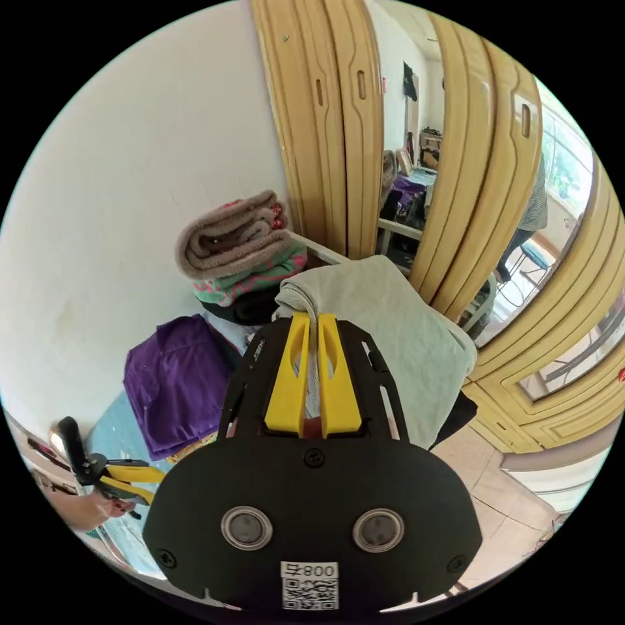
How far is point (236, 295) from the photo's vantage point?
477 millimetres
